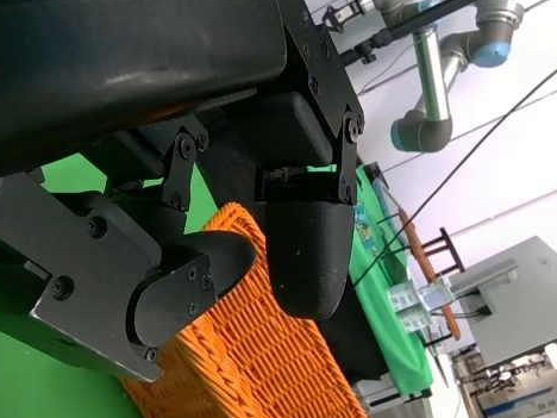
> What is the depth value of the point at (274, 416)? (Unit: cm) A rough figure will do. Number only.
45
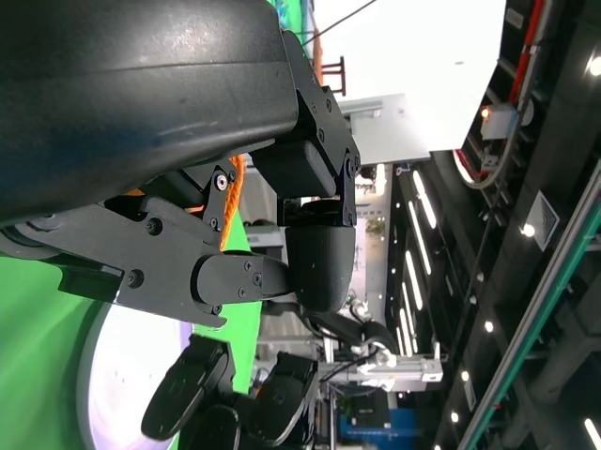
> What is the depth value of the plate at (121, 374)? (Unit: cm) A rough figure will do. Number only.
35
